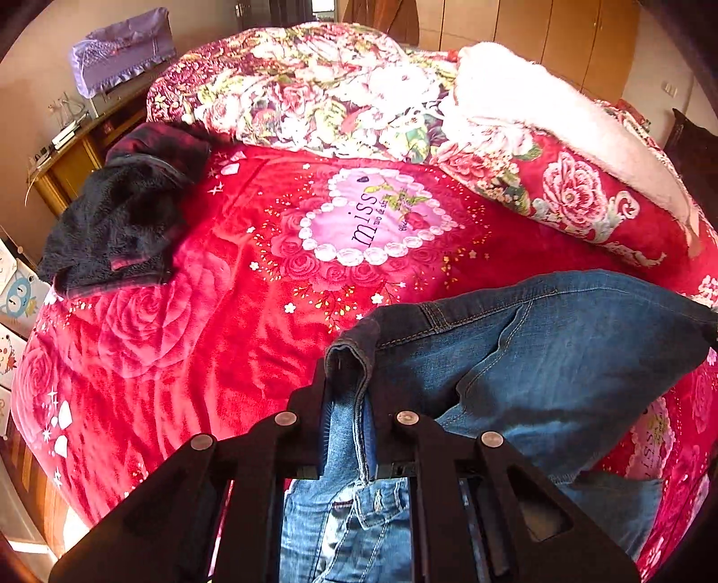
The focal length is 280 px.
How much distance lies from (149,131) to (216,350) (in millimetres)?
444

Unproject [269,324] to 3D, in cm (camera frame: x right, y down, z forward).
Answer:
(-7.8, 3.0, 26.5)

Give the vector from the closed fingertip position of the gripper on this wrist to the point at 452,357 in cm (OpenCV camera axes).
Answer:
(6.6, 0.5, 3.0)

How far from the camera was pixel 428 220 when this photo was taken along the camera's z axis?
33.5 centimetres

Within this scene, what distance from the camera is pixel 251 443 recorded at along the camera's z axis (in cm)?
6.3

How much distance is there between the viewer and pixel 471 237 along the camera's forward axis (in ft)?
1.053

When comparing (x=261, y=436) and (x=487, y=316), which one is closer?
(x=261, y=436)

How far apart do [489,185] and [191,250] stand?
1.395 feet

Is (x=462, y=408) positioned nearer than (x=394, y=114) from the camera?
Yes

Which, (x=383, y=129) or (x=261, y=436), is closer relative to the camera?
(x=261, y=436)

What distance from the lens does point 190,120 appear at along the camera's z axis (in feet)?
1.344

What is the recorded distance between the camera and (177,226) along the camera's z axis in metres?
0.319

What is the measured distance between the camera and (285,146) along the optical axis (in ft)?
1.360

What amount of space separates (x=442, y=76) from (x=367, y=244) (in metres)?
0.243

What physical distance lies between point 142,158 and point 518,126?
534mm

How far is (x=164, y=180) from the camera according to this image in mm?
322

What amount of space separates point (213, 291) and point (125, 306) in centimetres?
14.6

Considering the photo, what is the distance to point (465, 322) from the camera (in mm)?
160

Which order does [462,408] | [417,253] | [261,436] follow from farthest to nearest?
[417,253]
[462,408]
[261,436]

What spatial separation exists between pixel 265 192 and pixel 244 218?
58mm

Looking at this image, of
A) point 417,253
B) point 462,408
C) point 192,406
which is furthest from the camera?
point 417,253

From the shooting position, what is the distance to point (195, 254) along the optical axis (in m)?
0.317

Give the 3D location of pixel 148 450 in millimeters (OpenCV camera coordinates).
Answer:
(-203, 160, 191)

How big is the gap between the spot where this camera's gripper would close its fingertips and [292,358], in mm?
129

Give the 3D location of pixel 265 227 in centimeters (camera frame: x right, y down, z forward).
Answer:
(-10.4, -8.4, 33.3)

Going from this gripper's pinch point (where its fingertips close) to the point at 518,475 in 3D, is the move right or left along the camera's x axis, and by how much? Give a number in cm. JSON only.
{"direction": "right", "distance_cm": 4.3}

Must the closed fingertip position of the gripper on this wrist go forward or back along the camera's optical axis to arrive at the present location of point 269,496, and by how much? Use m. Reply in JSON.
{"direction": "back", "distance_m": 0.085}
